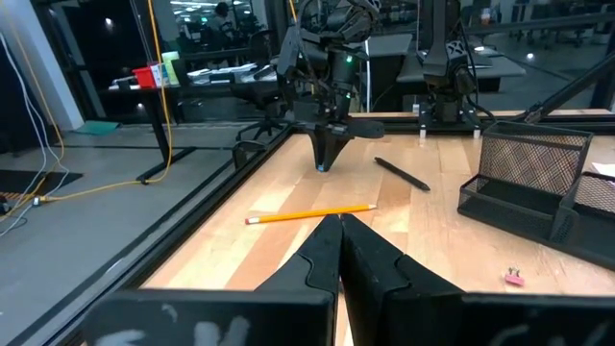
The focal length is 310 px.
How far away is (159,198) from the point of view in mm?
2362

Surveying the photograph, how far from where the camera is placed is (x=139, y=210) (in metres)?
2.207

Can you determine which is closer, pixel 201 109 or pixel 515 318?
pixel 515 318

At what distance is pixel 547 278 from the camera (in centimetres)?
30.6

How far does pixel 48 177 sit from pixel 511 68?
3.799 meters

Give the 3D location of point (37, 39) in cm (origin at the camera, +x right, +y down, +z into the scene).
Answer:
(-335.6, -168.2, 379.5)

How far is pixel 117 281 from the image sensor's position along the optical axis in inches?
13.46

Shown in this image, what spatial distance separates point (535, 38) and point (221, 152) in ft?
11.130

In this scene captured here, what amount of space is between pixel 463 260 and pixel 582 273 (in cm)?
10.9

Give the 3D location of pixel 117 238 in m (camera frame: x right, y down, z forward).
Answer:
(-1.201, 0.389, 1.922)

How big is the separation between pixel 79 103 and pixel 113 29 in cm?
129.8

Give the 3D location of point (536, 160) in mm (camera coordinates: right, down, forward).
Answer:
(276, -20, 376)

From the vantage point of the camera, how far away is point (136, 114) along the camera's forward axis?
439.8 cm

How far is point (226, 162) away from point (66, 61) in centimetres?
304.9

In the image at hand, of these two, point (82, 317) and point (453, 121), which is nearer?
point (82, 317)

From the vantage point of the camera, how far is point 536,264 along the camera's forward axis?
0.325 meters

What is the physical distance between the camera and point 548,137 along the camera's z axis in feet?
1.235

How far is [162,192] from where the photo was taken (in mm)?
2440

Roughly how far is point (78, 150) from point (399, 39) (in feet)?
13.127

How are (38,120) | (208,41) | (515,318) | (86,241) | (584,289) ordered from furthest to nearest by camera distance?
(38,120), (208,41), (86,241), (584,289), (515,318)

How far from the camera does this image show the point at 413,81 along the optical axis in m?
0.977

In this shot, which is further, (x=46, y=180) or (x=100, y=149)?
(x=100, y=149)

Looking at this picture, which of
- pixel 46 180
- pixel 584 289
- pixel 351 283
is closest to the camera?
pixel 351 283
